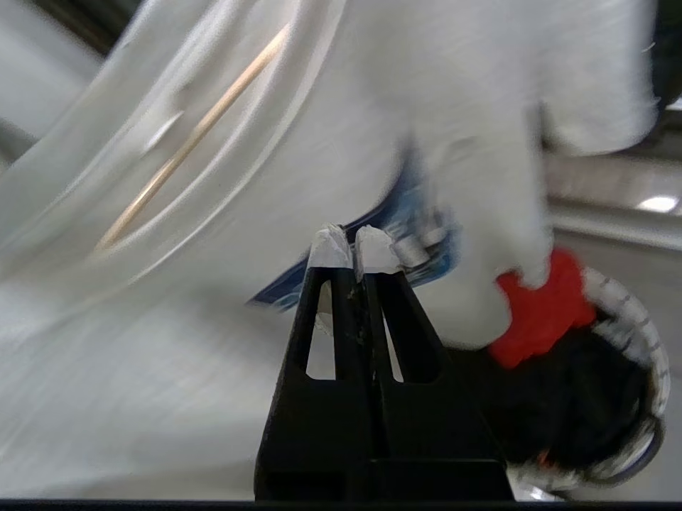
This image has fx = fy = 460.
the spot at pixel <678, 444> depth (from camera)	36.6 inches
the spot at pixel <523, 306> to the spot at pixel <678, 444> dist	19.2 inches
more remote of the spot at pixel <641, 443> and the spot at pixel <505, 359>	The spot at pixel <505, 359>
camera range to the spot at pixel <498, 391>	30.9 inches
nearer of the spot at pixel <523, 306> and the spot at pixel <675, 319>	The spot at pixel <523, 306>
